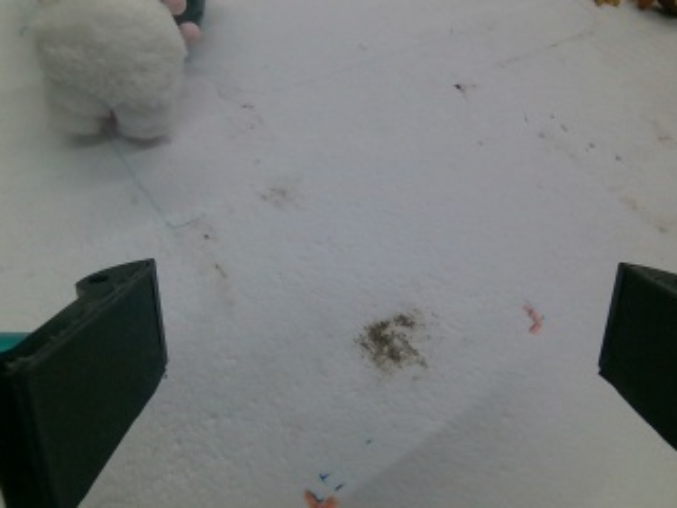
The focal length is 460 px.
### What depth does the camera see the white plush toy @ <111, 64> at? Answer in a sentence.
The distance between the lens and the white plush toy @ <111, 64> is 0.154 meters.

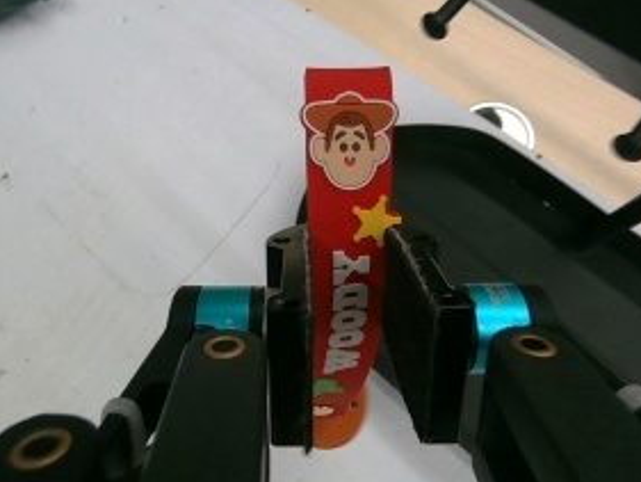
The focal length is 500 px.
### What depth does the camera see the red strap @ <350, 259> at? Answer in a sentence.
The distance between the lens and the red strap @ <350, 259> is 0.114 meters.

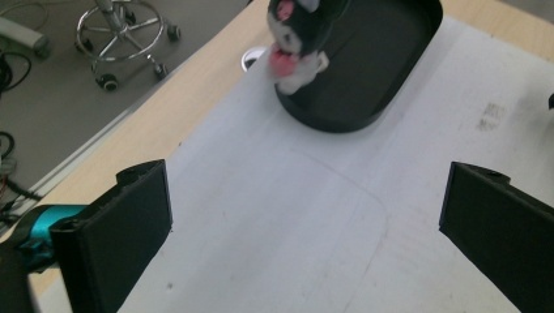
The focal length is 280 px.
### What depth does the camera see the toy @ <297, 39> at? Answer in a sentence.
The distance between the lens and the toy @ <297, 39> is 0.277 meters.

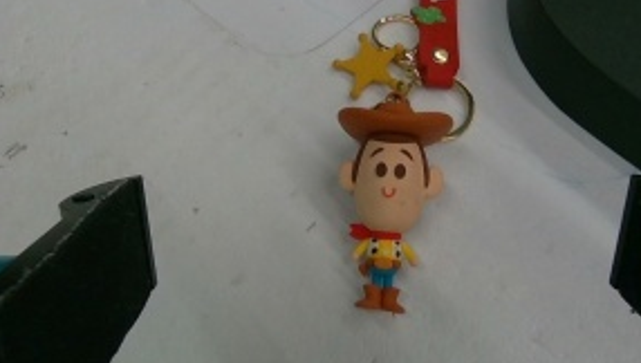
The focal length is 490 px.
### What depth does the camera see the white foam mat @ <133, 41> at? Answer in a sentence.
The distance between the lens and the white foam mat @ <133, 41> is 0.221 meters.

